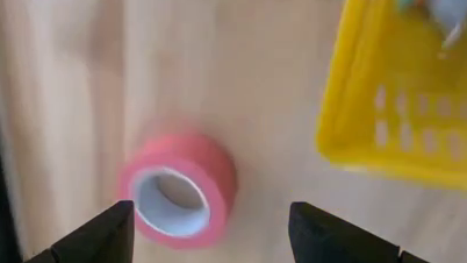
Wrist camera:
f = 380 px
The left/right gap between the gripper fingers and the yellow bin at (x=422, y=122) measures 7.4 centimeters to the right.
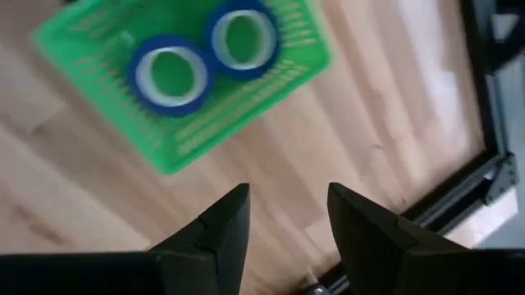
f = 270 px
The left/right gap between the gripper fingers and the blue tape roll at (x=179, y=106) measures 7.9 centimeters to the left.
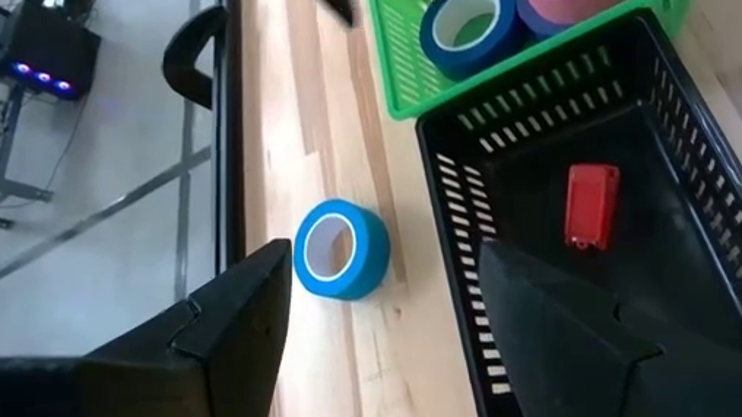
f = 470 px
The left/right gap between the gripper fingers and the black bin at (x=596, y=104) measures 10.9 centimeters to the right.
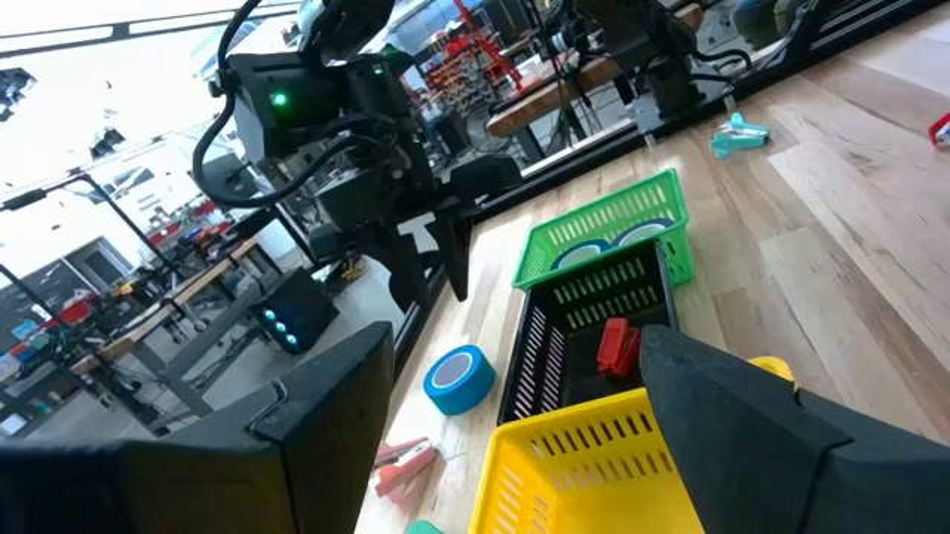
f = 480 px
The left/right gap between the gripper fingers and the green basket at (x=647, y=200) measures 14.8 centimeters to the right.
